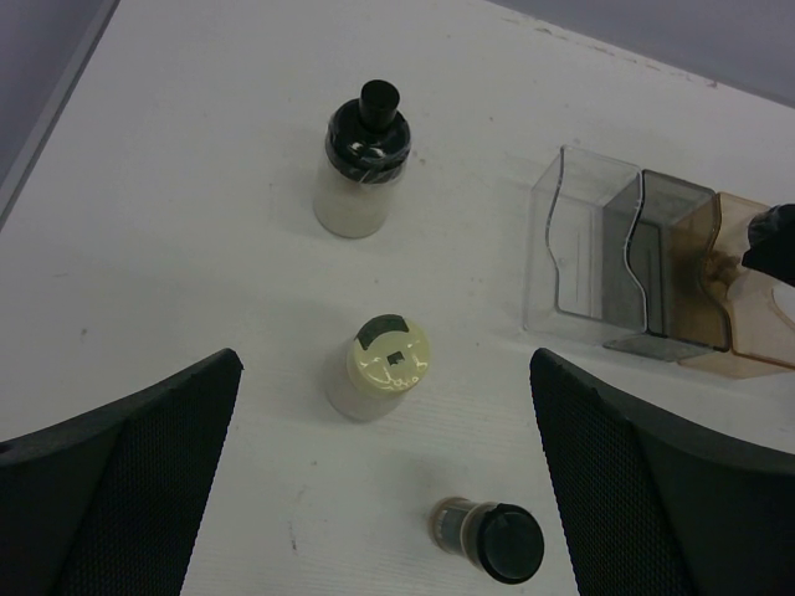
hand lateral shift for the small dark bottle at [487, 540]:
Right by 5 centimetres.
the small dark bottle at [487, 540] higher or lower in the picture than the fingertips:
Lower.
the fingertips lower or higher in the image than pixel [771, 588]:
Higher.
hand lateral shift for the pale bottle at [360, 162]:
Left by 2 centimetres.
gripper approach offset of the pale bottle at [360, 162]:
20 centimetres.
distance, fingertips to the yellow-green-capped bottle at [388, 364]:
13 centimetres.
